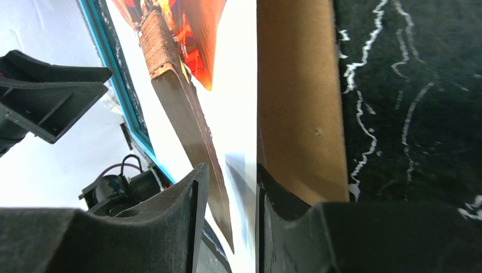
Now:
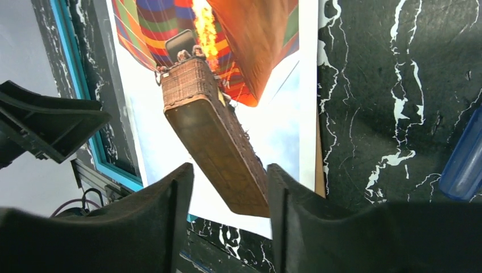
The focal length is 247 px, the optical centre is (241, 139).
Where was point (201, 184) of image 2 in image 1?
hidden
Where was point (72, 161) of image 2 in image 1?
[122, 125]
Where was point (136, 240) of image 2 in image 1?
on the gripper
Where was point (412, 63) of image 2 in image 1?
out of view
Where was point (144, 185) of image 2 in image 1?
[157, 161]
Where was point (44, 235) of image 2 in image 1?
on the gripper
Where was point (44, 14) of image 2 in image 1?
out of view
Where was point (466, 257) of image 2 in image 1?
on the gripper
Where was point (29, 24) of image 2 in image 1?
out of view
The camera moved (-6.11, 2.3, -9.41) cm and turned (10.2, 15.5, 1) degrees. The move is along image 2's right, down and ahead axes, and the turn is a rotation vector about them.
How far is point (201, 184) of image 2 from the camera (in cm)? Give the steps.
Same point in image 1: hidden, so can't triangulate
Depth by eye ≈ 33.1 cm
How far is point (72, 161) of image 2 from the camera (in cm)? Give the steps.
Same point in image 1: (122, 125)
Lens distortion: small
With the camera's turn undone = (122, 125) rotated by (-10.2, -15.5, -1) degrees = (23, 174)
Shift in x = 23 - 72 = -49 px
Pixels from centre = 23 - 241 = -218 px
Depth = (focal length · move right - pixels from centre · move ahead) / shift = (247 · (-6.11) - (-218) · (-9.41)) / (-49) = (-1509.17 - 2051.38) / (-49) = -3560.55 / (-49) = 72.7 cm
